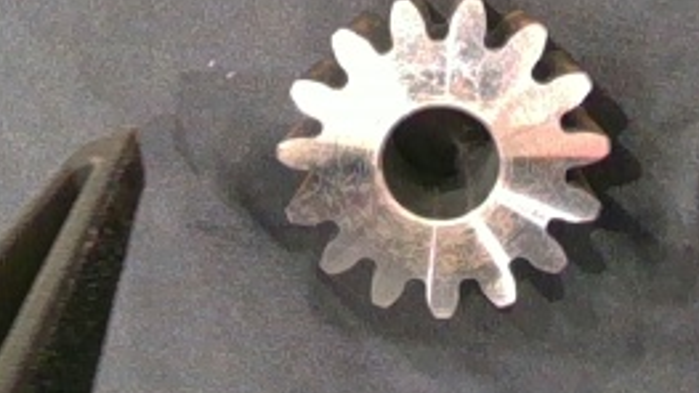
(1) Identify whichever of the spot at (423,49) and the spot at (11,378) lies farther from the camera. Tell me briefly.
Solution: I think the spot at (423,49).
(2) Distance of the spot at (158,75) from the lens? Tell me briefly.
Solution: It's roughly 5.3 inches from the lens.
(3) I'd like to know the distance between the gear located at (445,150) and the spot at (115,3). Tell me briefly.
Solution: approx 2.2 inches
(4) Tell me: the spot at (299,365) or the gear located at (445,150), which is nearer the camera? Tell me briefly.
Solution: Looks like the gear located at (445,150).
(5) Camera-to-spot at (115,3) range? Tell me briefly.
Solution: It's about 5.2 inches away.
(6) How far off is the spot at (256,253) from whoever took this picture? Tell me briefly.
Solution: Roughly 5.6 inches from the viewpoint.
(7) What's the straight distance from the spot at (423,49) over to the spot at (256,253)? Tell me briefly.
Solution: About 1.9 inches apart.
